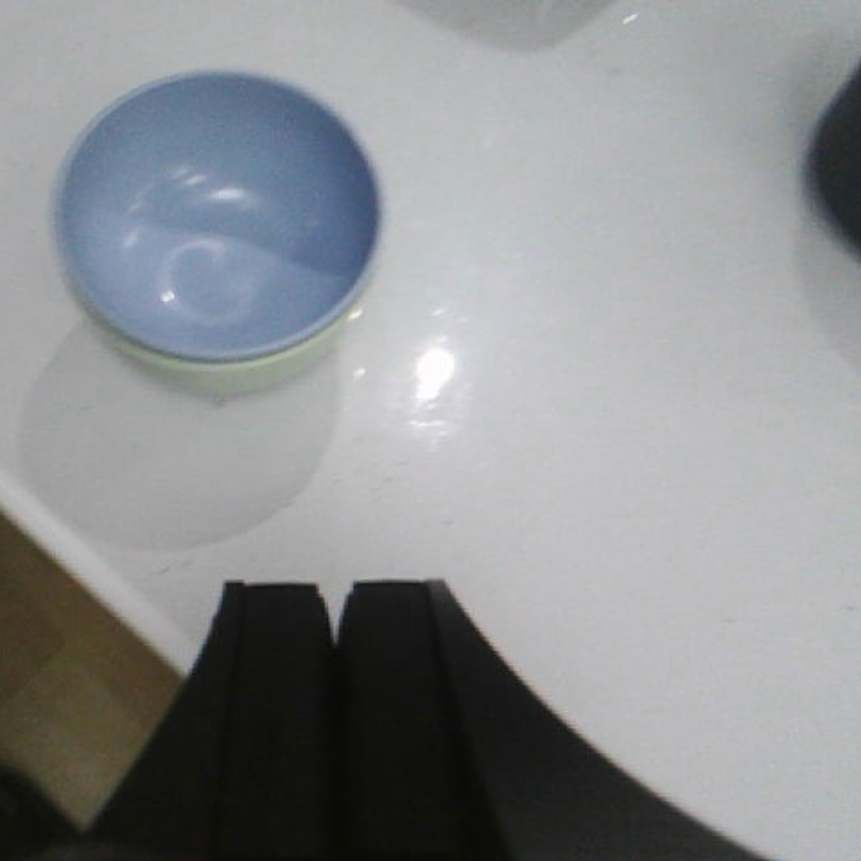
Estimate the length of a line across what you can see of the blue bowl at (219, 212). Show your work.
Actual size ≈ 13.3 cm
Edge pixels: (56, 218), (379, 218)
Apparent size = 379 - 56 = 323 px
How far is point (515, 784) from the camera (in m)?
0.077
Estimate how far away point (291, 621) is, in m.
0.105
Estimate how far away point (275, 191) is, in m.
0.419
